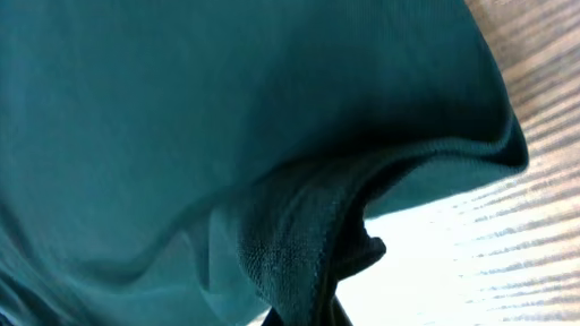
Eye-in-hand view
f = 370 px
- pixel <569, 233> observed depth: 12 cm
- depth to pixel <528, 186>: 12 cm
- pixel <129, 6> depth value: 15 cm
